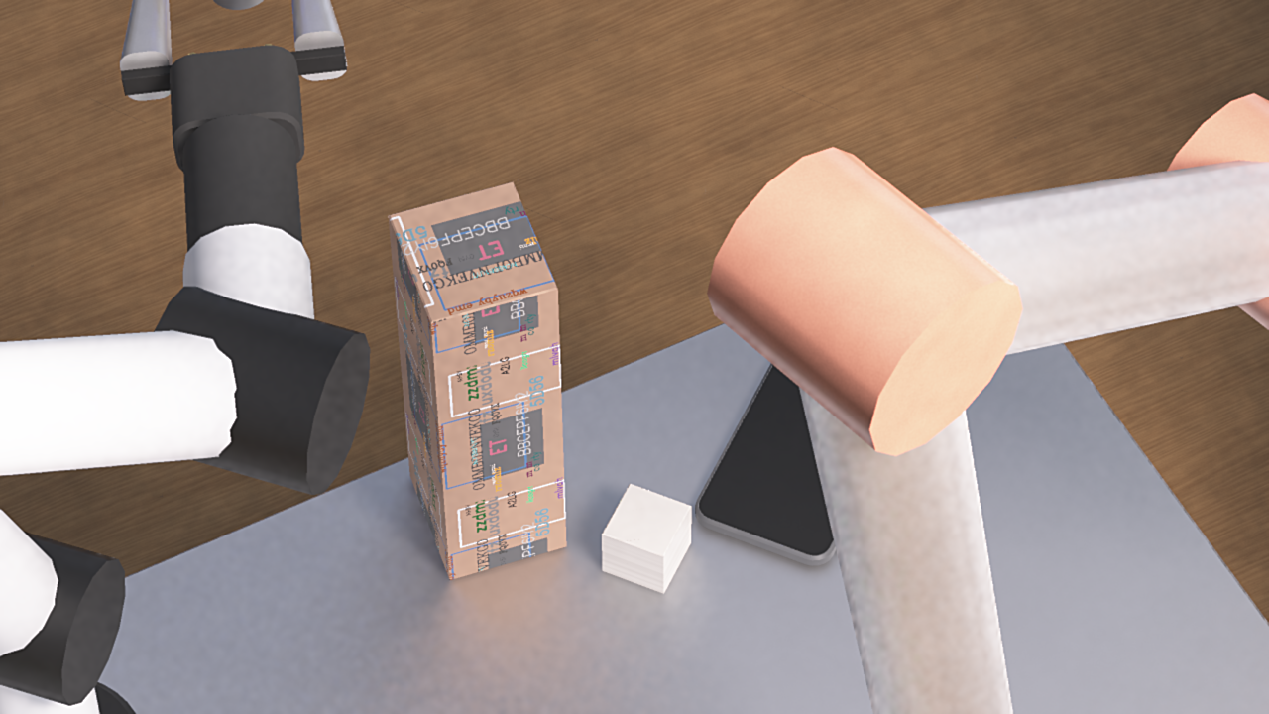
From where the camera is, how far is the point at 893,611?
1.560 meters

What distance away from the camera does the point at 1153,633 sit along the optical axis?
2172 mm

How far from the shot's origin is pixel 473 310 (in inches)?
79.59

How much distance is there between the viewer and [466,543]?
2172 millimetres

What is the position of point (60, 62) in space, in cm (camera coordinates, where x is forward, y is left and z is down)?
(328.8, 44.3, -22.7)

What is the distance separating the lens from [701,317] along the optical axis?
10.289ft

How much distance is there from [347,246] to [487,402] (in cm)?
111.0

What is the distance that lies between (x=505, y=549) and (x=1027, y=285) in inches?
30.58

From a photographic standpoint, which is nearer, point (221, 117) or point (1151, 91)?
point (221, 117)

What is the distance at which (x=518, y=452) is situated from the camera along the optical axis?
6.969 ft

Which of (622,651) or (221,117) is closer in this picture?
(221,117)

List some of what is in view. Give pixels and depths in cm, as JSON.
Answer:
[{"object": "box", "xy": [480, 378], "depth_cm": 206.5}]

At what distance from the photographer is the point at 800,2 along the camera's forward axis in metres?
3.320

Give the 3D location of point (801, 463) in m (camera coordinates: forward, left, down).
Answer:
(2.226, -0.087, 0.056)

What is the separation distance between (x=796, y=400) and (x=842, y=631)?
142 millimetres

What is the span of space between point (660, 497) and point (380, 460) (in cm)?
90.1

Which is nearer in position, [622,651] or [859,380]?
[859,380]

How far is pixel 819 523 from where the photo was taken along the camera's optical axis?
7.229ft
